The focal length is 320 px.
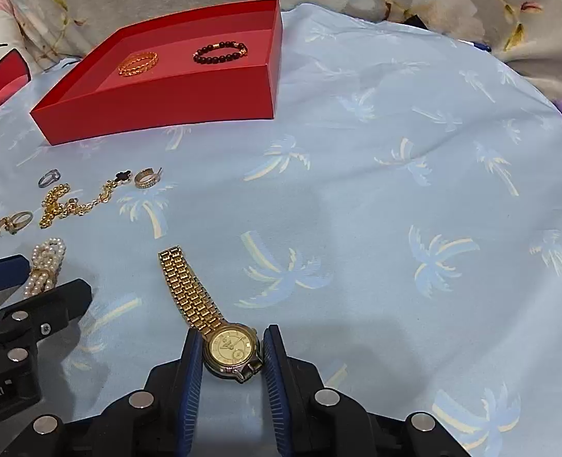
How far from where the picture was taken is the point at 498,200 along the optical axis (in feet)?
0.611

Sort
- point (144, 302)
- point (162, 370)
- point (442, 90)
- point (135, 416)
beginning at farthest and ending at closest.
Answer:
point (442, 90) → point (144, 302) → point (162, 370) → point (135, 416)

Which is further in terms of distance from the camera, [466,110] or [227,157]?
[466,110]

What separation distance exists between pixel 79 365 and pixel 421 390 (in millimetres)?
152

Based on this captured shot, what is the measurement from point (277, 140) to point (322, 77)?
12.7cm

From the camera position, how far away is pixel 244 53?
337 millimetres

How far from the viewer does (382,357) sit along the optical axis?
0.120 m

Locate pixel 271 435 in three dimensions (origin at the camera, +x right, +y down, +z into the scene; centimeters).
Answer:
(-0.1, 7.6, 10.0)

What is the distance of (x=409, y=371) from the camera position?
115 mm

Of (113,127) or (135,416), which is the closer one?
(135,416)

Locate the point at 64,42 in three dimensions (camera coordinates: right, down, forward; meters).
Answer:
(-0.442, -0.426, 0.486)

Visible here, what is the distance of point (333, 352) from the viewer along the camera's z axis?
123 millimetres

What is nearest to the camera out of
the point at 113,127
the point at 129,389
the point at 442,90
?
the point at 129,389

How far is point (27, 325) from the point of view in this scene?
3.29 inches

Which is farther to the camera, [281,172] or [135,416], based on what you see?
[281,172]

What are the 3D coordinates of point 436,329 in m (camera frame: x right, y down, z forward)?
(0.072, 0.043, 0.127)

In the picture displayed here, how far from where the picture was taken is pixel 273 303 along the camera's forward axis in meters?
0.140

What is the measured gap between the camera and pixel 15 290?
14.5 cm

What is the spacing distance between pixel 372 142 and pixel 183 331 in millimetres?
185

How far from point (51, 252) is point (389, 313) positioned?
7.45 inches

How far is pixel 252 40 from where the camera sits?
1.213ft

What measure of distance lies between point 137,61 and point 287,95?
0.257 meters

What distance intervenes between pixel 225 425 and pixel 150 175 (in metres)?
0.174
